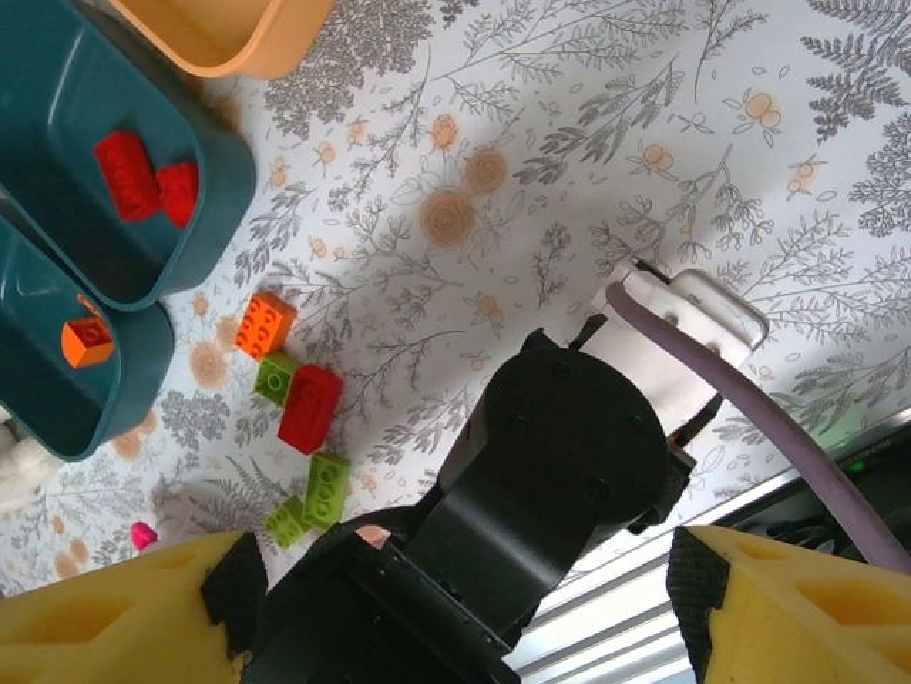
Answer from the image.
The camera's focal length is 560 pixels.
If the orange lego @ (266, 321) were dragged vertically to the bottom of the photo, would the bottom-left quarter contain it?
yes
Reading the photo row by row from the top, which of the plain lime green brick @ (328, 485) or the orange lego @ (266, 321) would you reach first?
the orange lego
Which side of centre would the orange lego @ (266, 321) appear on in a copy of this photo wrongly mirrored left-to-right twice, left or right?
left
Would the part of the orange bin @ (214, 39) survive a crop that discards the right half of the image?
yes
